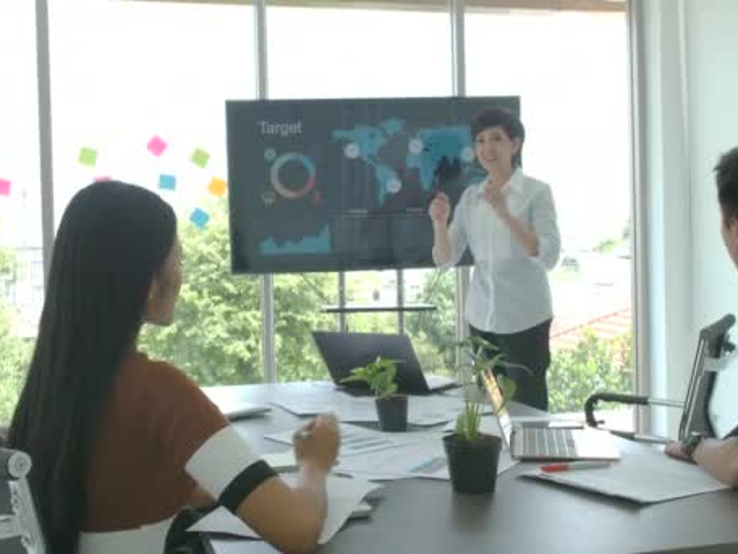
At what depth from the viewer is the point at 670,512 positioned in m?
1.39

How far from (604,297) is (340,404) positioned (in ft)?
9.98

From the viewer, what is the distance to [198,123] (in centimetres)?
435

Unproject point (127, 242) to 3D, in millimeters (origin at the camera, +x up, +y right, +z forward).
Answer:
(51, -355, 1328)

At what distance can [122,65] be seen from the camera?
4.24 meters

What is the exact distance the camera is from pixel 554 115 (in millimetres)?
4943

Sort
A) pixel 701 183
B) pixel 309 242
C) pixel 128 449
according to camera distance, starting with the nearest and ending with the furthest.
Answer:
pixel 128 449
pixel 309 242
pixel 701 183

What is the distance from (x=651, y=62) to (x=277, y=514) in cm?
439

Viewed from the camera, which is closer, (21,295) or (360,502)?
(360,502)

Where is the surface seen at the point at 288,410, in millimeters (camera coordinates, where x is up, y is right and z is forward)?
(-343, -206, 2331)

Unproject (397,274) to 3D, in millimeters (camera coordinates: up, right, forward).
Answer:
(11, 131, 4221)

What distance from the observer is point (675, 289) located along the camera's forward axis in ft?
16.2

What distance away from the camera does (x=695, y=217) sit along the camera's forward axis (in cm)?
484

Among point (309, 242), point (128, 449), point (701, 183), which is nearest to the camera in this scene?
point (128, 449)

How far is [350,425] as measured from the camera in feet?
6.90

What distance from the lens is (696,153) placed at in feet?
15.7

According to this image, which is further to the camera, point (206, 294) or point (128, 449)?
point (206, 294)

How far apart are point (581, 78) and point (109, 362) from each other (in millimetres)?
4183

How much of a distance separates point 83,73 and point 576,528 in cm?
358

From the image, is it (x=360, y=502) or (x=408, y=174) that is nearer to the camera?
(x=360, y=502)

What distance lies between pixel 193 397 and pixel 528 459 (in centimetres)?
72

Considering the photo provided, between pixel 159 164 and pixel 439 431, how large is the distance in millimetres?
2709

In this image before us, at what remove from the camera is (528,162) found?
16.1ft
